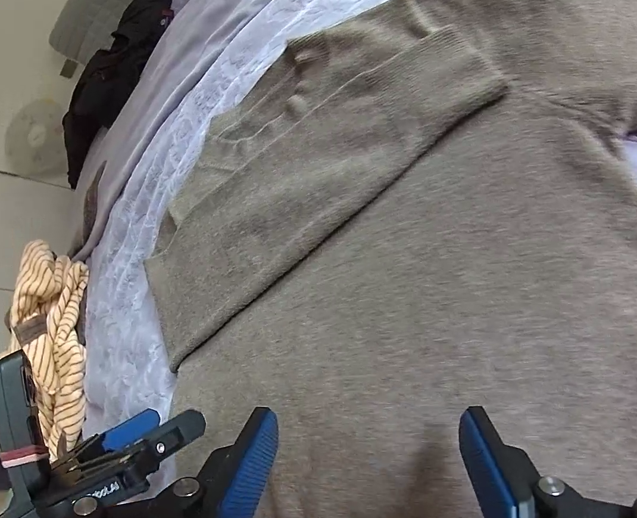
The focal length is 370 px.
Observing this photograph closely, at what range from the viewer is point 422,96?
0.211 m

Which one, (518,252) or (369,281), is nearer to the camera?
(518,252)

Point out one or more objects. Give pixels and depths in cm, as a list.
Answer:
- striped cream garment (52,320): 63.9 cm

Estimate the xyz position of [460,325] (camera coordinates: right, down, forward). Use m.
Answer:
(0.062, 0.028, 0.150)

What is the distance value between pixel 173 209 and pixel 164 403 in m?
0.214

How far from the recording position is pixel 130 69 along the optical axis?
0.888m

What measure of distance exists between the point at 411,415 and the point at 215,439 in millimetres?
181

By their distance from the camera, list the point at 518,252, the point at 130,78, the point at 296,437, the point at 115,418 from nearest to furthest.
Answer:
1. the point at 518,252
2. the point at 296,437
3. the point at 115,418
4. the point at 130,78

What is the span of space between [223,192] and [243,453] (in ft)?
0.904

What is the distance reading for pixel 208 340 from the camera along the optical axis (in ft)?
0.992

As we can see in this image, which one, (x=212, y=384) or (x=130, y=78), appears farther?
(x=130, y=78)

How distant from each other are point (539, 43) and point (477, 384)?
0.647 ft

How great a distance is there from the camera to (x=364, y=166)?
0.226m

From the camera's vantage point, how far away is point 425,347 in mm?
157

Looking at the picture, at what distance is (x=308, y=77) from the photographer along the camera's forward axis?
0.283m

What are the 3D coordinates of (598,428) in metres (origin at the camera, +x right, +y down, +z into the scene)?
(0.099, 0.057, 0.092)

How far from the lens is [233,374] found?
10.32 inches

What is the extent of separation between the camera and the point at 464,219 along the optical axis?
0.557ft
